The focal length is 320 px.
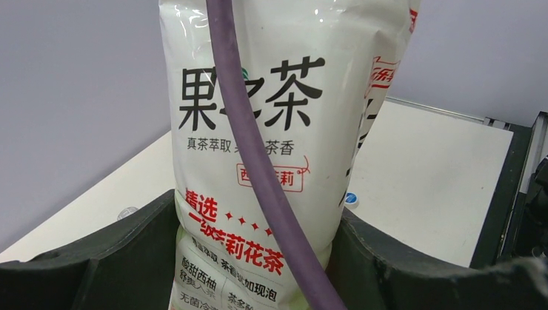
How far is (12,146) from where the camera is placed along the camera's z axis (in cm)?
54.7

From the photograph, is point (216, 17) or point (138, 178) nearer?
point (216, 17)

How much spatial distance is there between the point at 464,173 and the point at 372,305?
64.2cm

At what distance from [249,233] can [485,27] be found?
2.561ft

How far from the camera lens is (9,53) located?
1.655 feet

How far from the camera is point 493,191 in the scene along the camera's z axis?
58.1 centimetres

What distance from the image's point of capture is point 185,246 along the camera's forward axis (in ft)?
0.372

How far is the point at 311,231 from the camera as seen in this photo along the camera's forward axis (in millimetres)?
94

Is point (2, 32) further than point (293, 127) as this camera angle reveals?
Yes

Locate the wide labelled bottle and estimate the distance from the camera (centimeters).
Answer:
(335, 142), 8.7 centimeters

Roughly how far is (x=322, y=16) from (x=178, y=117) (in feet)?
0.177

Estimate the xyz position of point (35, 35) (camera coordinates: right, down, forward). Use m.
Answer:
(-0.405, -0.203, 0.525)

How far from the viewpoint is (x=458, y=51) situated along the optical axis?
73.0 cm

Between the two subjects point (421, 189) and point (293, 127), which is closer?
point (293, 127)

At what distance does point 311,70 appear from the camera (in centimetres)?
8.3

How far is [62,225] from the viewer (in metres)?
0.616

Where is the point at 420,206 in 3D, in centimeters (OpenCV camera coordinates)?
(25.8, 9.1, 57.0)

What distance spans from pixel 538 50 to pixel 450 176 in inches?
12.21
